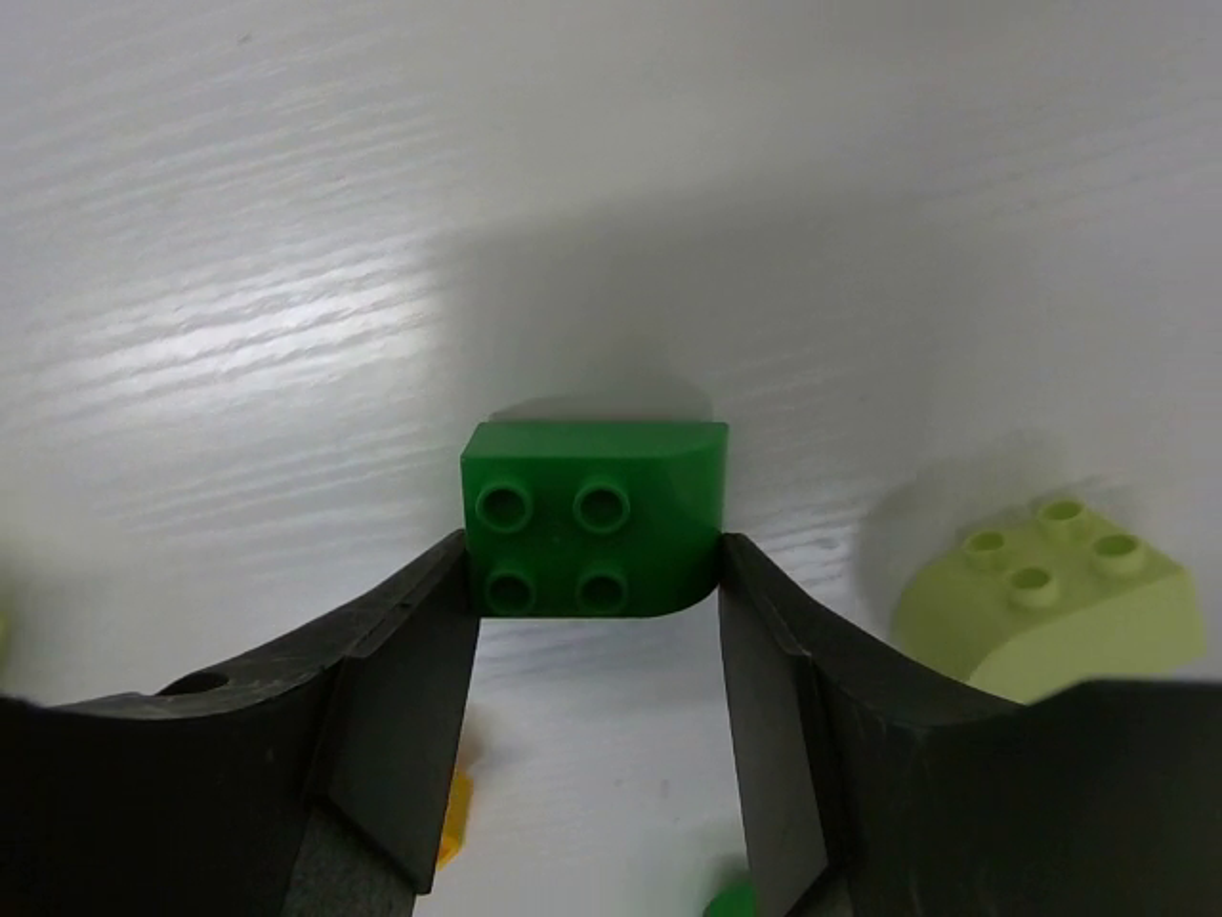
Q: Which side should I shove the green brick near (1058, 600) from, left or right, so it slides out of the frame across the more distant side edge?
A: left
B: right
A: B: right
Q: If a gripper meant to grasp the rightmost of the green brick near (1058, 600) or the dark green lego near (592, 516) in the image slipped onto the other one, which did it end up grasping?
A: the dark green lego
B: the green brick
A: A: the dark green lego
